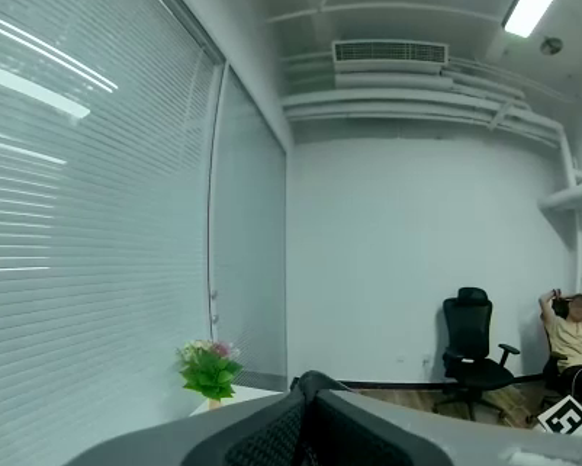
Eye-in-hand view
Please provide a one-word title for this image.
Office
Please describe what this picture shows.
The picture shows a white-walled office room with window blinds, a glass partition, a potted or cut flower arrangement, a black office chair and a partly visible person at the right edge, with a dark gripper in the foreground.
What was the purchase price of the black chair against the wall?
The photo cannot show this.
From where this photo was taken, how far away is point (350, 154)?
2.30 meters
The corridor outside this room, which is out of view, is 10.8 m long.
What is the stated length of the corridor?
10.8 m
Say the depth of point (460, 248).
1.89 meters
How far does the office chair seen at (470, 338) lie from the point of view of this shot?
1.52 meters
